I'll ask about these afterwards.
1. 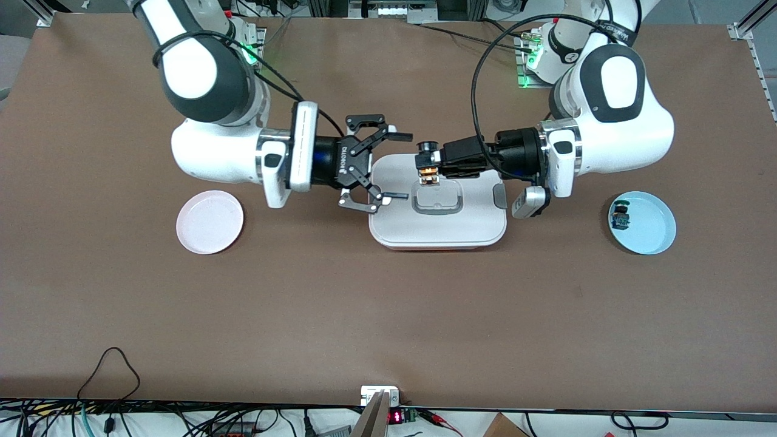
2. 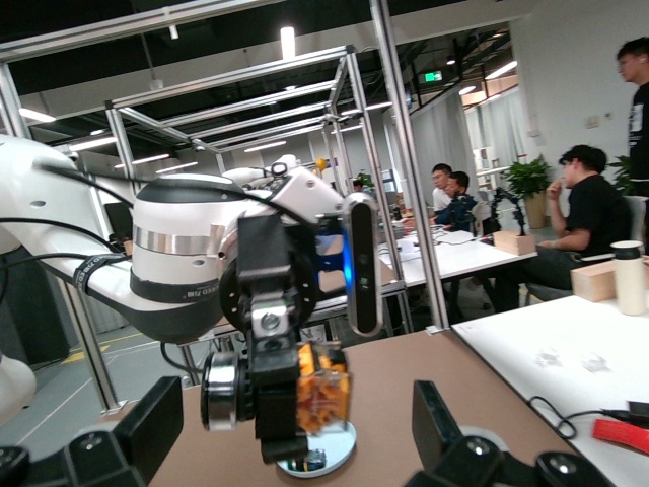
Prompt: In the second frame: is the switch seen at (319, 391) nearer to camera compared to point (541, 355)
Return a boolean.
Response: true

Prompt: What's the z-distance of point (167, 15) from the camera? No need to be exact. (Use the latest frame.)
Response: 49 in or so.

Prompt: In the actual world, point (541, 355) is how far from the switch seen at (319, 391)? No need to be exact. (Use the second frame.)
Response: Just about 40 in.

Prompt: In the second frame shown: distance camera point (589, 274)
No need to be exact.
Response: 52 in or so.

